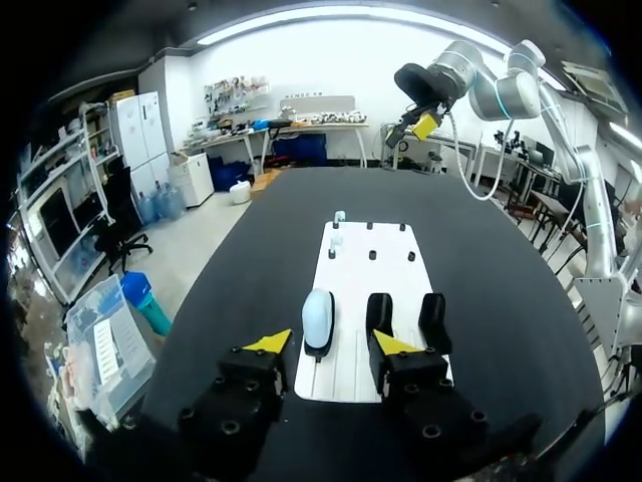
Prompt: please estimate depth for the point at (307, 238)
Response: 36.9 cm

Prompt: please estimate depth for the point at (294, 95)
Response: 233.7 cm

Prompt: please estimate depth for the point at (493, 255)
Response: 32.4 cm

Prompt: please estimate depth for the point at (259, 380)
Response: 6.6 cm

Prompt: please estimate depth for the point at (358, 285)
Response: 27.2 cm

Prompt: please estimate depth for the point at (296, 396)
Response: 17.1 cm

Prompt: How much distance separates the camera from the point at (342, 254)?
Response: 32.1 cm

